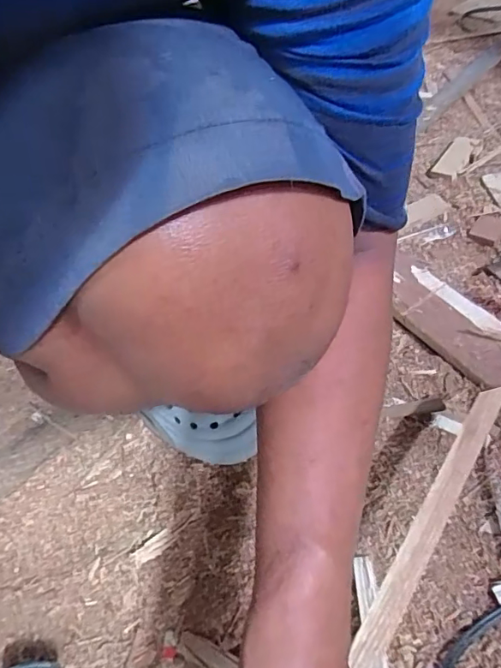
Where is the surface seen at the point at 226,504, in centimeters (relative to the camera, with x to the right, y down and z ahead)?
(-2.0, 15.7, 48.4)

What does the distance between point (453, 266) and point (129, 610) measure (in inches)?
21.01

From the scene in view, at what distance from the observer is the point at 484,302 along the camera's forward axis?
58.6 cm

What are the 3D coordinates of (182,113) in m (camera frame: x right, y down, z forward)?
(-0.019, -0.063, 0.150)

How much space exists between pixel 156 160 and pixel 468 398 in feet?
1.518

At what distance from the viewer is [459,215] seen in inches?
28.30

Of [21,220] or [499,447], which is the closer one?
[21,220]

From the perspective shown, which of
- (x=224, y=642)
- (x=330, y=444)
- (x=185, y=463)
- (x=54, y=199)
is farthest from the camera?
(x=185, y=463)

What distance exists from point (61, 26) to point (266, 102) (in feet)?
0.250

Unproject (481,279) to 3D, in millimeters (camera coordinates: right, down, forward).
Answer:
(293, -69, 625)

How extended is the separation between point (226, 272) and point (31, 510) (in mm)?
452

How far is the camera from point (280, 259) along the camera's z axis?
0.166m

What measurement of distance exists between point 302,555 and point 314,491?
0.108 feet

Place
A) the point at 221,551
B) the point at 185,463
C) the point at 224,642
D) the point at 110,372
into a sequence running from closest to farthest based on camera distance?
the point at 110,372, the point at 224,642, the point at 221,551, the point at 185,463

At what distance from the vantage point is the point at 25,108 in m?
0.167

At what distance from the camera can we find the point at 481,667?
36.8 centimetres

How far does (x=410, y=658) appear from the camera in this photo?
376 millimetres

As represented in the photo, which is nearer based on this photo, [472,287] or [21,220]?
[21,220]

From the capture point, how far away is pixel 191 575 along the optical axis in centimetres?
45.4

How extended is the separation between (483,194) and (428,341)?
30.8cm

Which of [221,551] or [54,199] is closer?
[54,199]

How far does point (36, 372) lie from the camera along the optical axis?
0.224 m

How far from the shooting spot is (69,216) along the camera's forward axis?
5.82 inches
